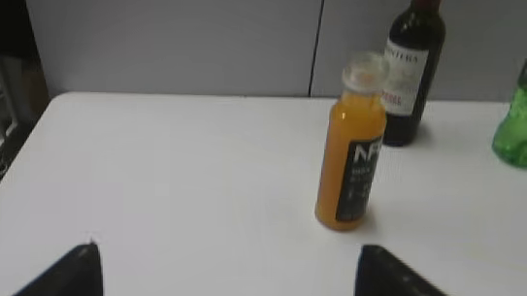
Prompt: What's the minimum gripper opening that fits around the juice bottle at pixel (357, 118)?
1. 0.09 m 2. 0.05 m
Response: 2

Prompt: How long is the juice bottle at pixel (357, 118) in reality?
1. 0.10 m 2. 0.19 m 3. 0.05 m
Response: 2

